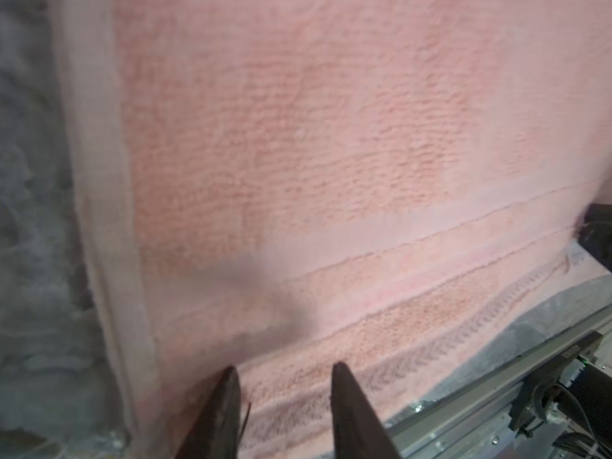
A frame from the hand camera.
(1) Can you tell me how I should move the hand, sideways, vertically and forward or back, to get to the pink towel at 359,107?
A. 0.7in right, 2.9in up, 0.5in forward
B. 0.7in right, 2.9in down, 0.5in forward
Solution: A
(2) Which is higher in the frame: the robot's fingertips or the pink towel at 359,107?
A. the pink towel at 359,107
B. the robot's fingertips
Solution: A
